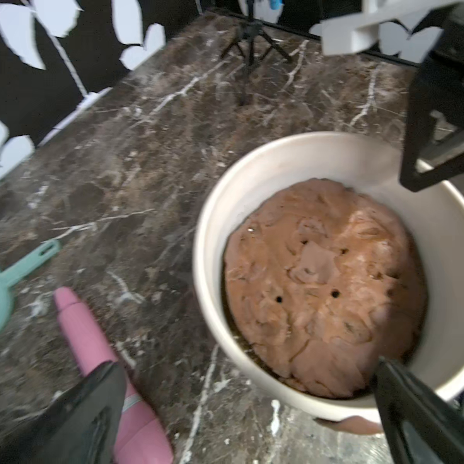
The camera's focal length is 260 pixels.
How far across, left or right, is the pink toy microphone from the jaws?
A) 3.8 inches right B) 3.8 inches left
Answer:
B
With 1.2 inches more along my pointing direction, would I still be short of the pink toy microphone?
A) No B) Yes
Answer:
B
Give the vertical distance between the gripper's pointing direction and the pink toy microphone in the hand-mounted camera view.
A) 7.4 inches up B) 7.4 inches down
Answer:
B
